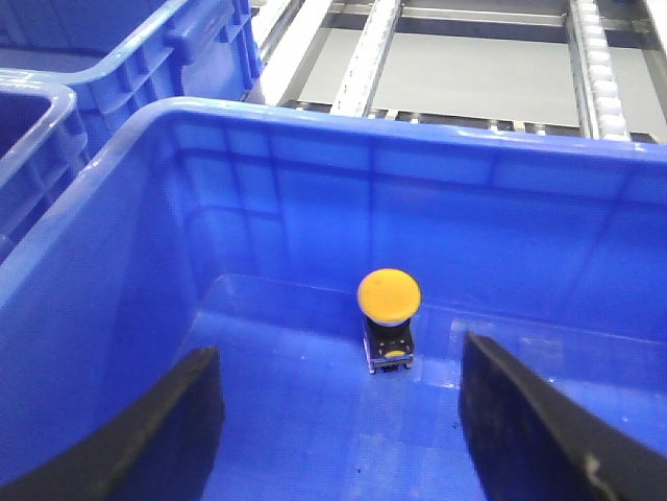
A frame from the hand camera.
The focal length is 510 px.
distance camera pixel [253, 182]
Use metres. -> 0.327
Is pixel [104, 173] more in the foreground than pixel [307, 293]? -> yep
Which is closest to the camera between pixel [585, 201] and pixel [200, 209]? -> pixel [585, 201]
